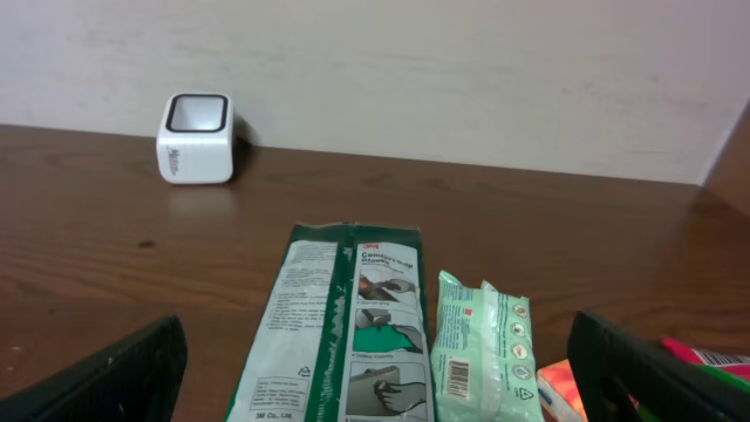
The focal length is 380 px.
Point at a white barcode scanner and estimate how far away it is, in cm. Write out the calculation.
Position in the image: (196, 130)
Edge pixels: (157, 138), (233, 138)
Size in pixels = 233 - 157 = 76 px
True size ≈ 8.7 cm
Depth = focal length × true size / size in pixels = 380 × 8.7 / 76 = 43.5 cm
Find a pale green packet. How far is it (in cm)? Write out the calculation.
Position in the image: (483, 355)
Edge pixels: (434, 346), (531, 346)
Size in pixels = 531 - 434 = 97 px
True size ≈ 7.7 cm
Depth = focal length × true size / size in pixels = 380 × 7.7 / 97 = 30.2 cm
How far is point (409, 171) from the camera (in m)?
0.578
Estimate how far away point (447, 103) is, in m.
0.573
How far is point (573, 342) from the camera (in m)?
0.090
